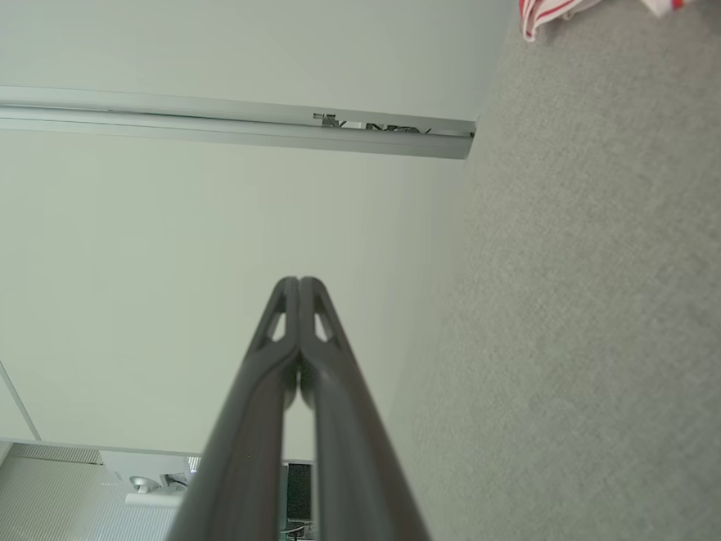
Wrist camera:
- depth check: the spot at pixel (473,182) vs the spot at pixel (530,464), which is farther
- The spot at pixel (473,182)
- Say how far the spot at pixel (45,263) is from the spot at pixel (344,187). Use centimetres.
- Roughly 63.4 centimetres
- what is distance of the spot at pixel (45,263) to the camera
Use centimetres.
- Roughly 73.6 centimetres
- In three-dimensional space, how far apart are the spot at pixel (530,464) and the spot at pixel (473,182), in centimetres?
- Roughly 23.4 centimetres
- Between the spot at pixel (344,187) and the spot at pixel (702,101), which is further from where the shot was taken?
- The spot at pixel (344,187)
